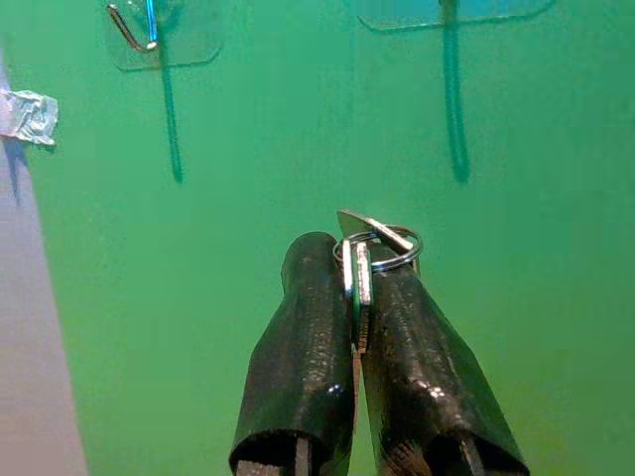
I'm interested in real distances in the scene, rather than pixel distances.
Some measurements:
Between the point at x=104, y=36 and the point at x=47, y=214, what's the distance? roughly 11.5 cm
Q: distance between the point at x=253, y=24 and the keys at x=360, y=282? roughly 13.6 cm
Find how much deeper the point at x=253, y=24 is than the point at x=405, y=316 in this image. roughly 10.0 cm
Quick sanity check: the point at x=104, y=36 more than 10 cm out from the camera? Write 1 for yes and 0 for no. 1
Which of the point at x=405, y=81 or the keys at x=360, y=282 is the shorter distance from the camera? the keys at x=360, y=282
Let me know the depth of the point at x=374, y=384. roughly 6.9 cm
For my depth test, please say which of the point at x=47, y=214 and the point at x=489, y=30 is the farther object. the point at x=47, y=214
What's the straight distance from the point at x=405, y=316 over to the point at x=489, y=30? roughly 11.6 cm
